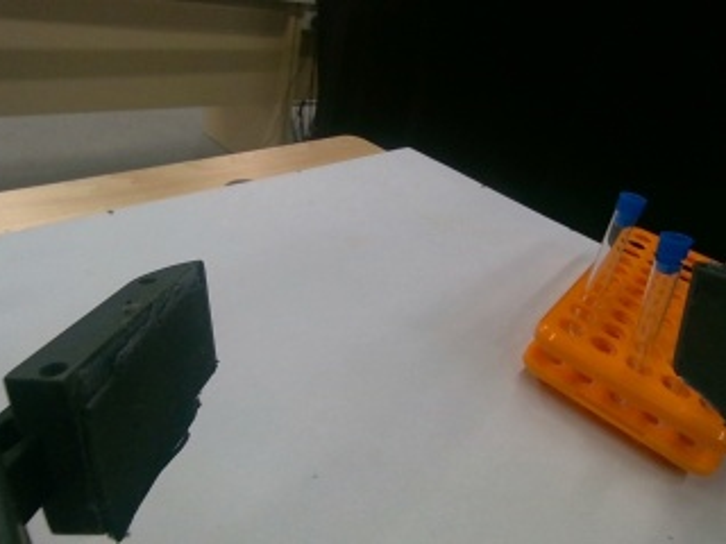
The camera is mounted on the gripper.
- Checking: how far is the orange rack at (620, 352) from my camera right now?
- About 11.6 in from the camera.
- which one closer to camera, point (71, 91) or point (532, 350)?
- Looks like point (532, 350).
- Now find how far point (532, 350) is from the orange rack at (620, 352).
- I get 2.1 in.
